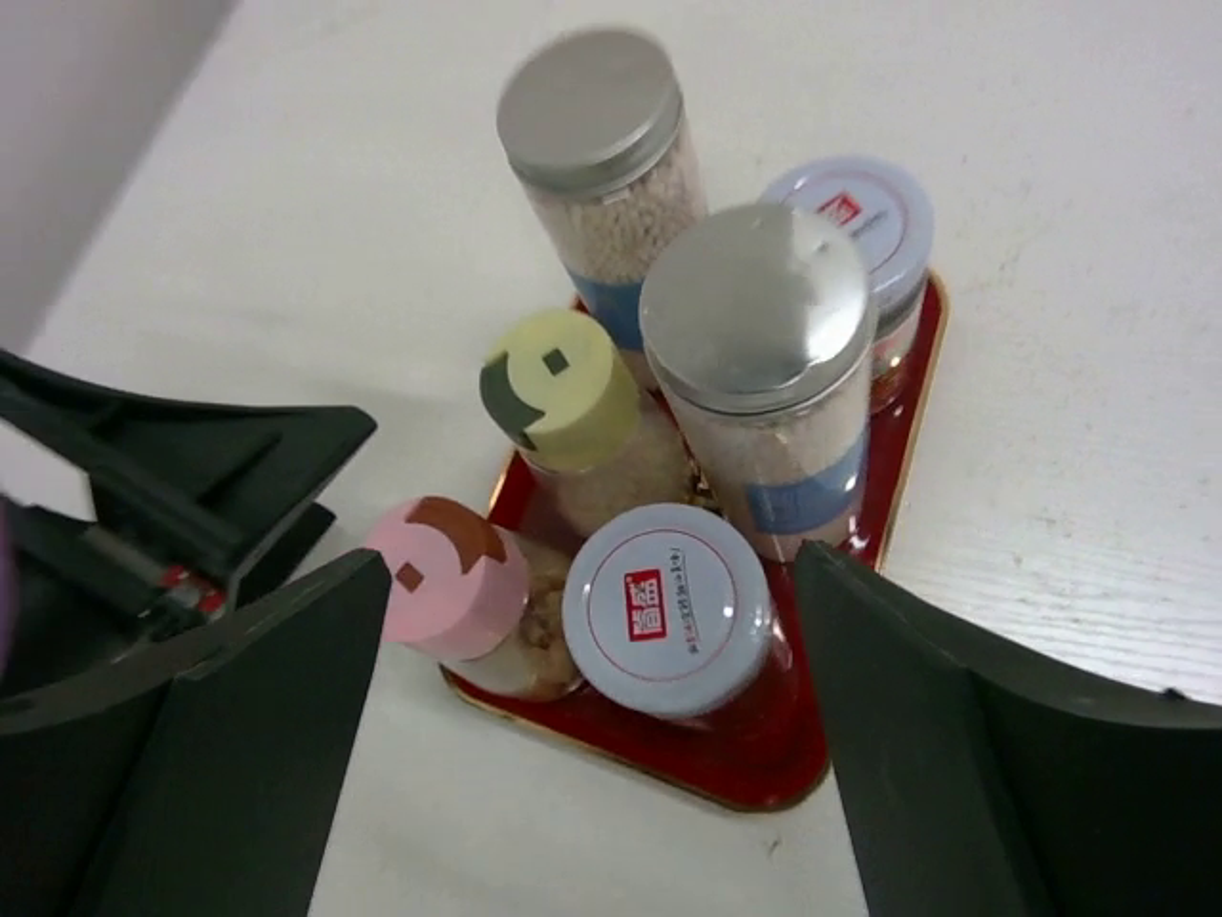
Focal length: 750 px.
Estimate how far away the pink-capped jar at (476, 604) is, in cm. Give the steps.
True size ≈ 4.8 cm
Endpoints: (446, 667), (512, 534)
Size in pixels = sqrt((512 - 446)^2 + (667 - 534)^2) = 148 px
Depth = focal length * true size / size in pixels = 750 * 4.8 / 148 = 24.3 cm
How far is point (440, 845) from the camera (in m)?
0.304
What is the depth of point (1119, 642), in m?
0.268
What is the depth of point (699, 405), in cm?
18.8
